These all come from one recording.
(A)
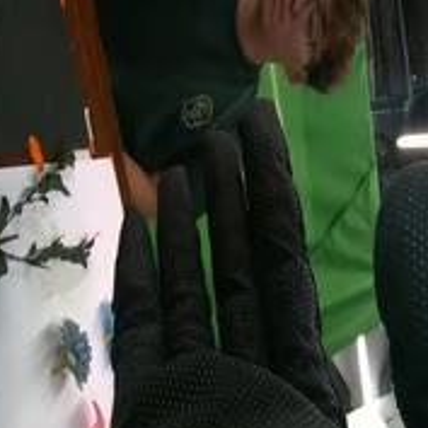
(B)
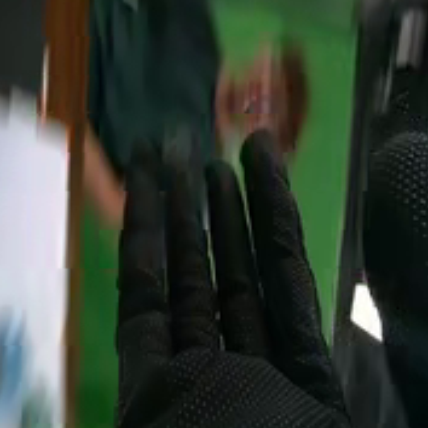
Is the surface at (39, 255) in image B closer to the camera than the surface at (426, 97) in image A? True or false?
True.

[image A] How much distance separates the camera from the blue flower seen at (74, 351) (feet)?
Roughly 0.7 ft.

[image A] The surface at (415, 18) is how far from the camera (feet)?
Roughly 5.5 ft.

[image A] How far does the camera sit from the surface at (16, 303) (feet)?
Roughly 0.6 ft.

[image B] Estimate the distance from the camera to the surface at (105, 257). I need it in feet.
Roughly 4.1 ft.

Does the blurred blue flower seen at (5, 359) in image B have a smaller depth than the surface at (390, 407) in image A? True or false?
True.

